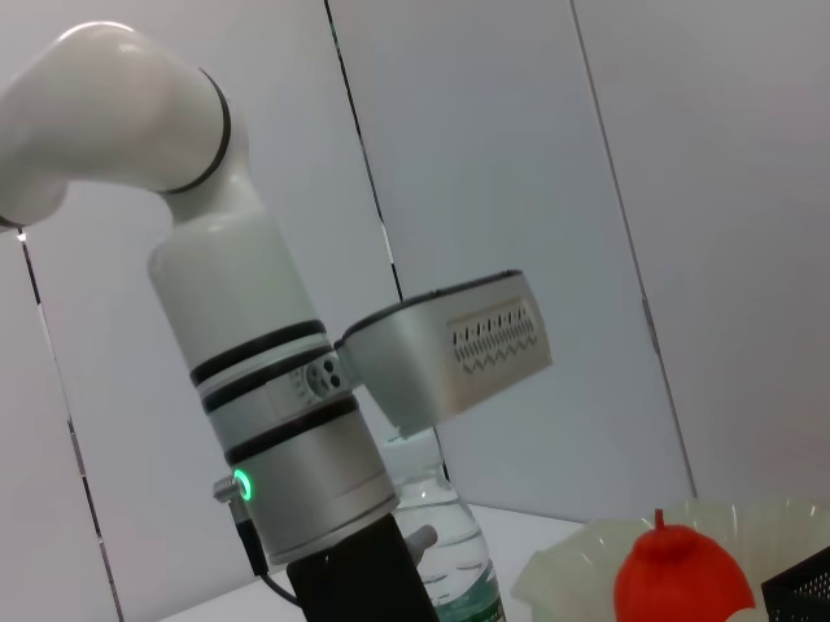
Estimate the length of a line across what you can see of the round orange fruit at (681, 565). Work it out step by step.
Physical span ≈ 6.9 cm
Edge pixels: (623, 565), (738, 565)
Span in pixels = 738 - 623 = 115 px
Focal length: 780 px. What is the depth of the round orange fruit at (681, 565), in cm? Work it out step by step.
Depth = focal length × physical span / span in pixels = 780 × 6.9 / 115 = 46.8 cm
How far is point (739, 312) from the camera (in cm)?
58.3
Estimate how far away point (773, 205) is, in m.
0.539
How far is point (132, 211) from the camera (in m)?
0.874
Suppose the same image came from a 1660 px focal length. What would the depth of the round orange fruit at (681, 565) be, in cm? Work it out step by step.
Depth = focal length × physical span / span in pixels = 1660 × 6.9 / 115 = 99.6 cm
